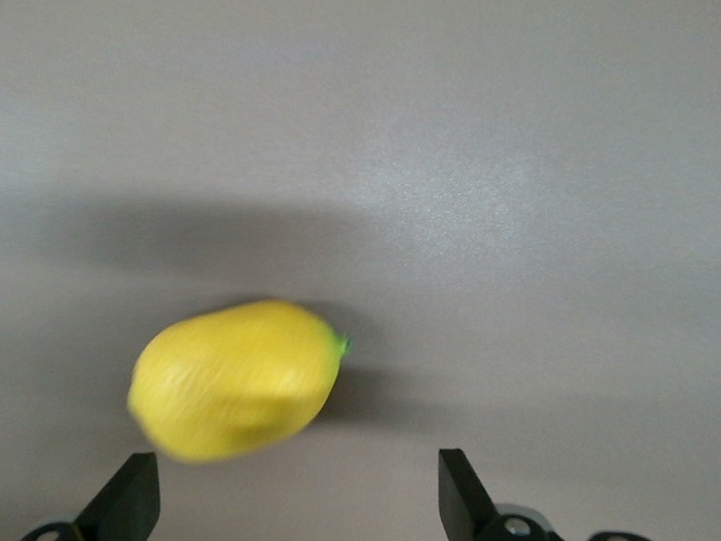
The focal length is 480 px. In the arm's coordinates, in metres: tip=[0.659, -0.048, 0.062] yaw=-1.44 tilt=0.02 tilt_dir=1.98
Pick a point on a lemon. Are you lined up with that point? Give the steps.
Lemon: at (231, 380)
Going straight down, the gripper lands at: (305, 420)
Offset right in the image: about -0.028 m
Offset up in the image: about 0.020 m
Image right, in the arm's axes = (cos(yaw), sin(yaw)) = (cos(-1.44), sin(-1.44)) = (0.130, -0.991)
Image up, in the arm's axes = (-sin(yaw), cos(yaw)) = (0.991, 0.130)
Move = offset right * image right + offset up * image up = -0.028 * (0.130, -0.991) + 0.020 * (0.991, 0.130) = (0.016, 0.030) m
Target = tip + move = (0.659, -0.048) + (0.016, 0.030) = (0.675, -0.018) m
Length of the move = sqrt(0.016^2 + 0.030^2) = 0.034 m
Lined up (within 0.02 m)? 0.034 >= 0.02, so no
